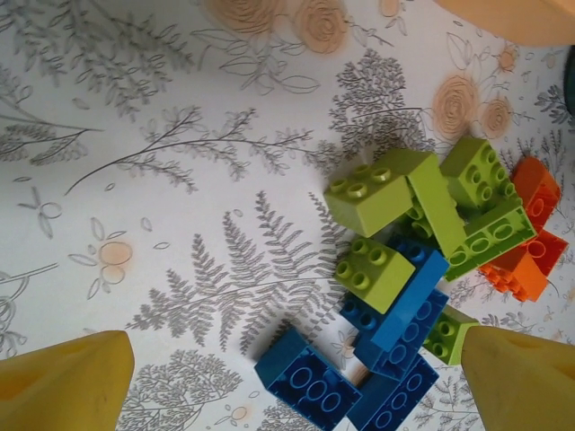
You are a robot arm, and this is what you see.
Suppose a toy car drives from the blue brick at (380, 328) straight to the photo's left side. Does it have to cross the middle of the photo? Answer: yes
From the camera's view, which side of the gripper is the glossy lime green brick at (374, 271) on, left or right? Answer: right
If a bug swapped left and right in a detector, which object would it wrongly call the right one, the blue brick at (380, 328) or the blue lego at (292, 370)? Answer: the blue lego
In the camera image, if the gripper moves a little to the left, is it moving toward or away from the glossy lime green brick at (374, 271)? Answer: away from
